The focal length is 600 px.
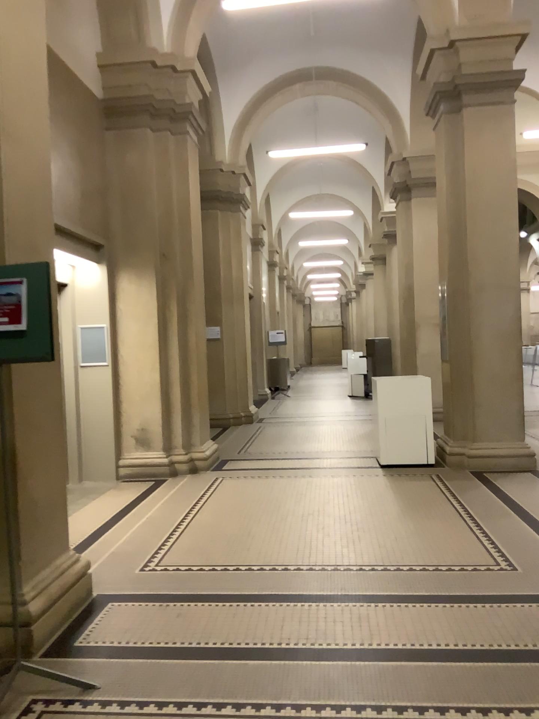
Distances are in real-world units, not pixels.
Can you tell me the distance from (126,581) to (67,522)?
521 mm

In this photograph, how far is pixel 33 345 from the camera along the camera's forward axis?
2.42 meters

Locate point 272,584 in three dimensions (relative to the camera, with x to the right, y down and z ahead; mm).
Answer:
(10, 1357, 3568)

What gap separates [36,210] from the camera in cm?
310

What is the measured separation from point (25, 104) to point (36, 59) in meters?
0.28

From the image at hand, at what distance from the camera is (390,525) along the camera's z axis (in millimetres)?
4477

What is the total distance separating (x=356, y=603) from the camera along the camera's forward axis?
327cm

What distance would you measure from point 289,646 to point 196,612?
2.07 feet

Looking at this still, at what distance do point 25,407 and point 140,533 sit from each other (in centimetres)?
194

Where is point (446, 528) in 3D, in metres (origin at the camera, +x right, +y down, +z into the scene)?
(1.29, 1.25, 4.36)

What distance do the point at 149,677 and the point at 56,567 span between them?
931mm

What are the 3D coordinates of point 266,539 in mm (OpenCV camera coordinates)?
(-28, 1318, 4320)

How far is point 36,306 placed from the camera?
2402 millimetres

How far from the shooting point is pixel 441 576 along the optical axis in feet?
11.7

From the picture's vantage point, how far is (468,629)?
2.94 metres

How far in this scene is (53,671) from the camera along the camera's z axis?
2604mm

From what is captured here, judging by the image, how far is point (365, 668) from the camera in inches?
103
